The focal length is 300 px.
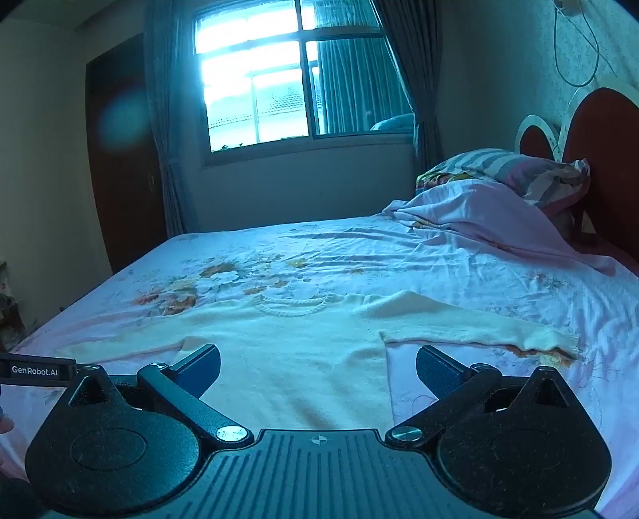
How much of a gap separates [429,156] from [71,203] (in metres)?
3.05

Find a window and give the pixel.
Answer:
[260, 88]

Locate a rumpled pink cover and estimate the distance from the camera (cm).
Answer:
[479,212], 82.9 cm

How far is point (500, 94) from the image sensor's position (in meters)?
1.32

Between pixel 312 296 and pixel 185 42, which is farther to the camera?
pixel 185 42

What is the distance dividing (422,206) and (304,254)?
480 mm

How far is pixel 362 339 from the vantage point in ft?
1.62

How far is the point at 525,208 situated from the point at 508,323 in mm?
512

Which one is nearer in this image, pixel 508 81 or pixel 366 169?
pixel 508 81

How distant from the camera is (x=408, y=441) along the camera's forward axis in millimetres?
54

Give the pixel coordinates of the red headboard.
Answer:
[599,160]

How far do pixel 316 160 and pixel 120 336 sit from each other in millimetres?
1782

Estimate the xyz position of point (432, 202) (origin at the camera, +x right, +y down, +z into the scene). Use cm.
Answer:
(43.5, -28.0, 106.5)

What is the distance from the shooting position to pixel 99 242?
233.0 centimetres

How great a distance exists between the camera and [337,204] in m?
2.08

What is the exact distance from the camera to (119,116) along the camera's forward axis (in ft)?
6.24

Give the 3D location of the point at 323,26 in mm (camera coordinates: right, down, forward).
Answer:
(31, -1936, 1717)

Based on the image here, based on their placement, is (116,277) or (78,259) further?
(78,259)

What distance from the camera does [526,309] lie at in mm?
506

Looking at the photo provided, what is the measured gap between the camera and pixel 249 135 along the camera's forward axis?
2116 mm
